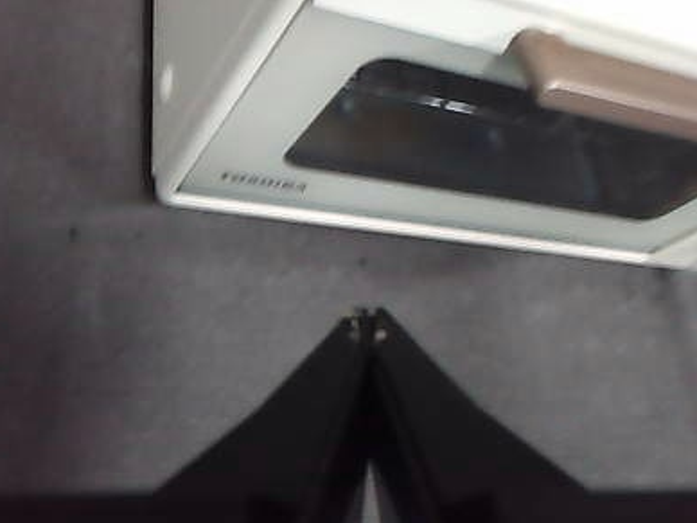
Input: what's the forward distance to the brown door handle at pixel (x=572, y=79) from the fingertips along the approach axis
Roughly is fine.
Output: Around 6 inches
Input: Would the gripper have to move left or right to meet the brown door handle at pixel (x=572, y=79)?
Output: Right
